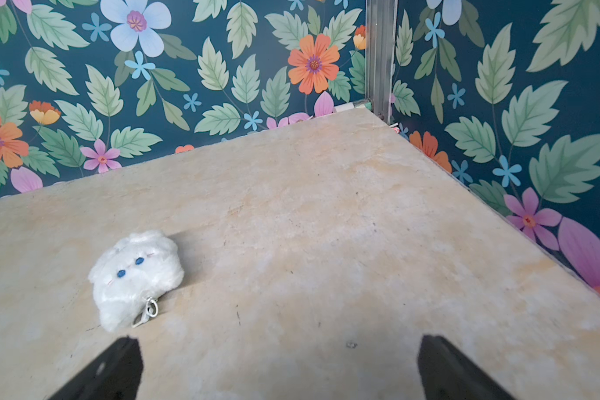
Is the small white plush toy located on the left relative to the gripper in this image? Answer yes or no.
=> Yes
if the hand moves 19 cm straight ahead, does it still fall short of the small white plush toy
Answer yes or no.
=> No
